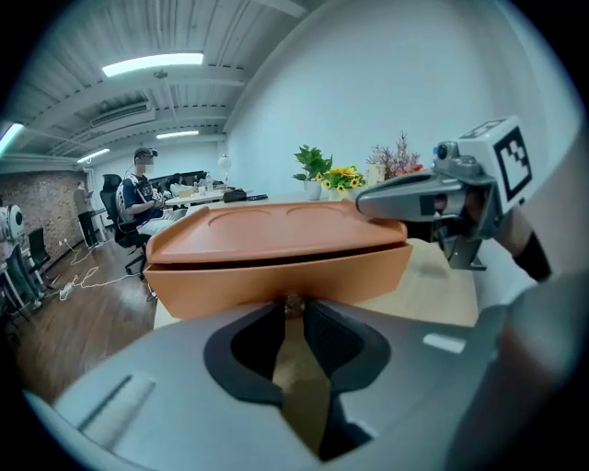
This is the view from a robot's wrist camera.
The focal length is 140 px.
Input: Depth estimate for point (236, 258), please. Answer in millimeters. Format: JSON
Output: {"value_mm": 107}
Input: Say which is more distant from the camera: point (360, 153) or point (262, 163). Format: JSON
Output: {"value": "point (262, 163)"}
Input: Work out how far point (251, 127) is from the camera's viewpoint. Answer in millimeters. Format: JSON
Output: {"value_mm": 2187}
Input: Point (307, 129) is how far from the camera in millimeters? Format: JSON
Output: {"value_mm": 1211}
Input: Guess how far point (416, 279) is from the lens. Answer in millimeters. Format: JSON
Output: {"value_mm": 150}
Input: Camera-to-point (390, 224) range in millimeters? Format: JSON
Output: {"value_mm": 131}
